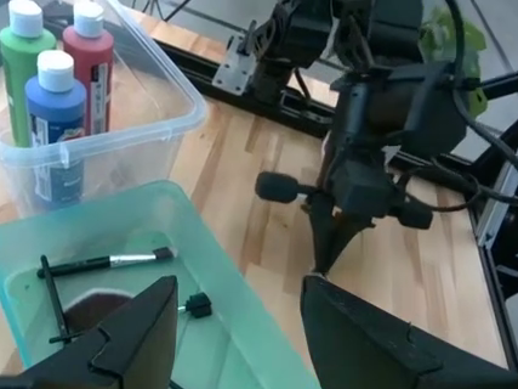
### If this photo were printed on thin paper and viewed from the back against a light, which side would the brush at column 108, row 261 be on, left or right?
right

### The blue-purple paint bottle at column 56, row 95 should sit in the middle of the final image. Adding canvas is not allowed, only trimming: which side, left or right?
right

